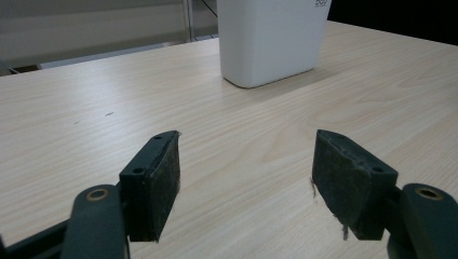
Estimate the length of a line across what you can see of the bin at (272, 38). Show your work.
Real span ≈ 14.2 cm
Edge pixels: (219, 44), (320, 44)
Apparent span = 320 − 219 = 101 px
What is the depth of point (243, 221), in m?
0.15
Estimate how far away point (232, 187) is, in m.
0.17
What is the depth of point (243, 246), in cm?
13.9
